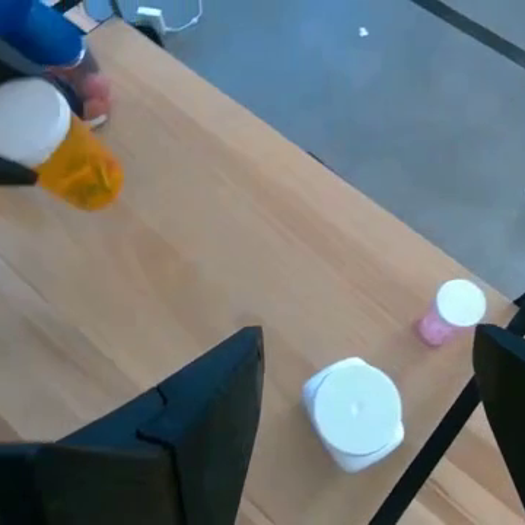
Operator: Looking through the camera, which side of the pink bottle near (451, 311) does the white bottle near (355, 413) not sit on, left or right?
Robot: right
Operator: Would the white bottle near (355, 413) have to shift right in the image to move horizontally toward the pink bottle near (451, 311)?
Robot: yes
Operator: With y growing downward, would a filter keeping objects whose y is greater than the y of the white bottle near (355, 413) keep the pink bottle near (451, 311)?
Robot: no
